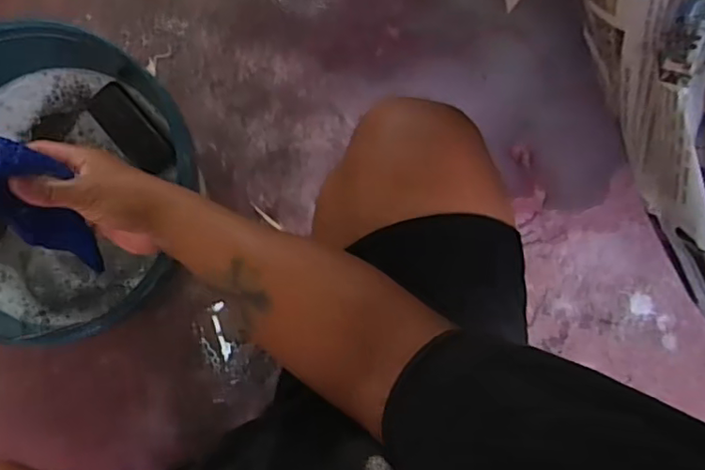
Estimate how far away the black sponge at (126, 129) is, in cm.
64.3
